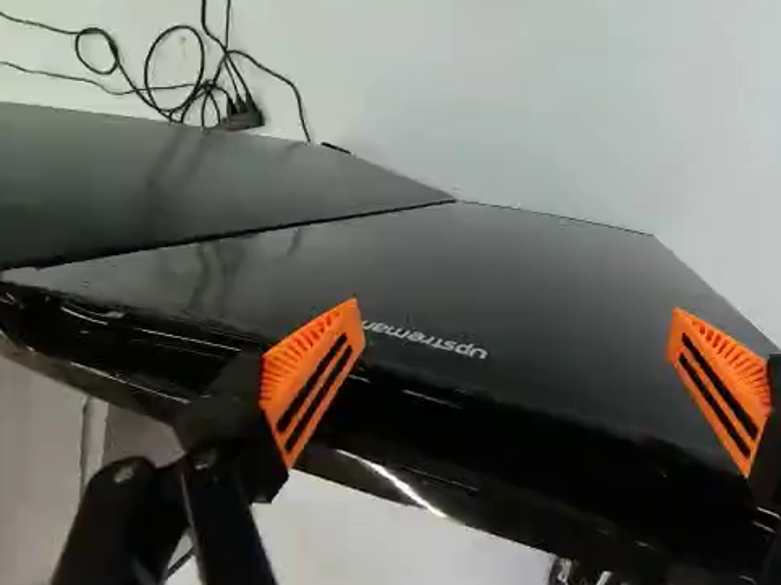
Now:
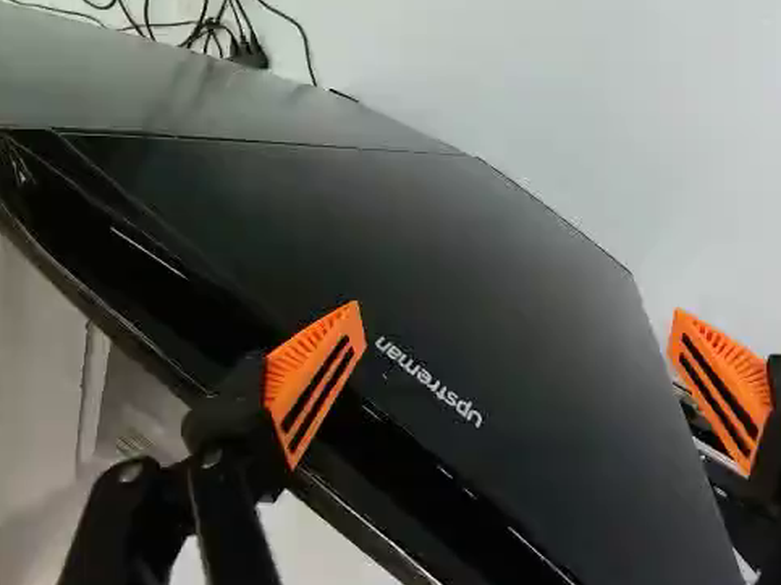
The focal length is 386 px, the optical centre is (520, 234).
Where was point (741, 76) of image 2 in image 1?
[717, 113]
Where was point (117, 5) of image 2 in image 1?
[118, 70]
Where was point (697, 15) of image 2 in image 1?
[670, 57]
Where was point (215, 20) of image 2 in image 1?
[212, 82]
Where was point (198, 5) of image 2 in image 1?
[195, 69]
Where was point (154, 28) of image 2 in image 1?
[154, 91]
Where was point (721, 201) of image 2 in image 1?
[708, 233]
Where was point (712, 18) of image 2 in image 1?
[685, 59]
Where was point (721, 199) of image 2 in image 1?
[708, 232]
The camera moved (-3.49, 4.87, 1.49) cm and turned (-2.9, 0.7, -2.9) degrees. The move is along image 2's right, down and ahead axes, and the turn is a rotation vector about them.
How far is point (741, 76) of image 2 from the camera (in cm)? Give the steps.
In image 1: (717, 113)
Lens distortion: small
Corrected for the turn = (717, 113) rotated by (2.9, -0.7, 2.9) degrees = (721, 102)
Disparity in y = 102 - 76 = 26 px
Pixels from centre = 102 - 234 = -132 px
Depth = (focal length * move down - pixels from centre * move ahead) / disparity = (386 * 4.87 - (-132) * 1.49) / 26 = (1879.82 - (-196.68)) / 26 = 2076.5 / 26 = 79.9 cm
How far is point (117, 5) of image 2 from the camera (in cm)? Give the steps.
In image 1: (118, 70)
Lens distortion: too large to triangulate
Depth by eye: about 107.3 cm
